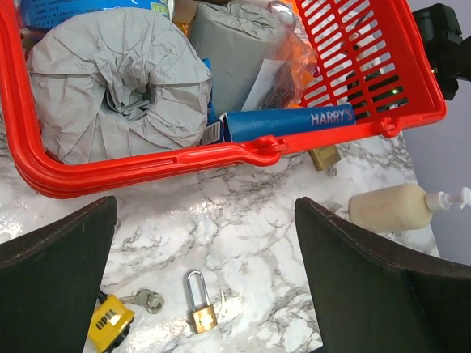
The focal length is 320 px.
Tell me if the small brass padlock seen at (204, 316) is further right than the fingers. Return a boolean.
False
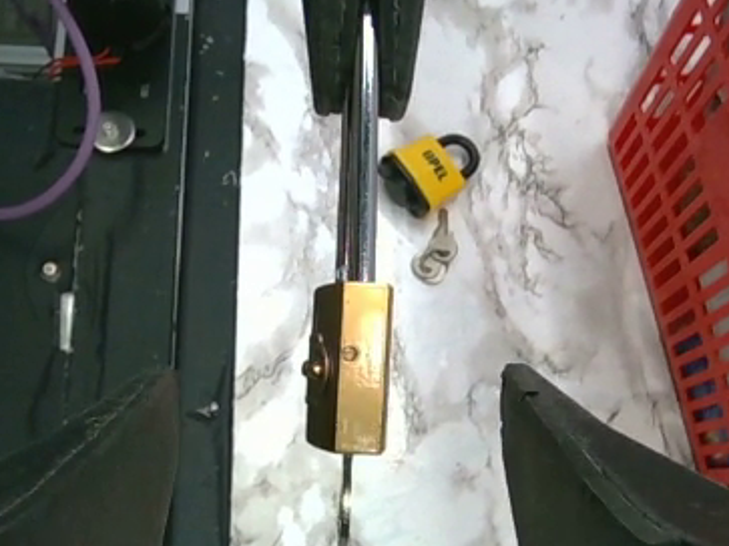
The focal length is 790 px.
Tell me if the padlock is further right than the fingers. Return a boolean.
True
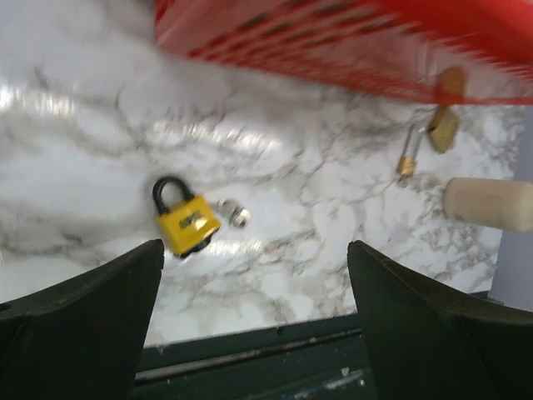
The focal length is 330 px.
Tell me if the long-shackled padlock is further right than the fingers. Return a boolean.
False
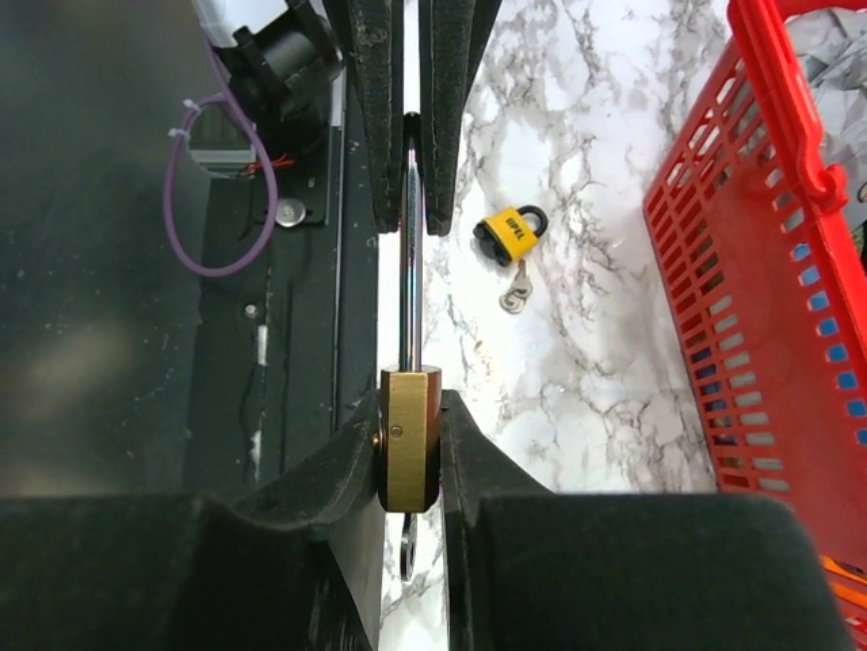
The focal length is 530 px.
Tell me if the padlock is further right than the fingers. Return a boolean.
True
